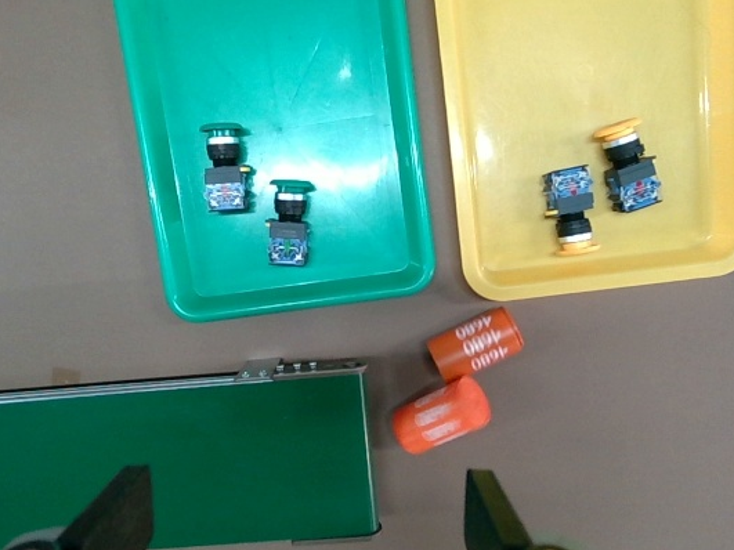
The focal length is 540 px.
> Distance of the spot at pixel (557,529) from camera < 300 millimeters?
No
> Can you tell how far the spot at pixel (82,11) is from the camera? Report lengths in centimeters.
48.8 centimeters.
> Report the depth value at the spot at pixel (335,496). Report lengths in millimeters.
Close to 468 millimeters.
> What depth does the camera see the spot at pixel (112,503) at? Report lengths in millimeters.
Around 123 millimeters.
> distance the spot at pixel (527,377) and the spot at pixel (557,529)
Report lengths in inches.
~6.5 inches
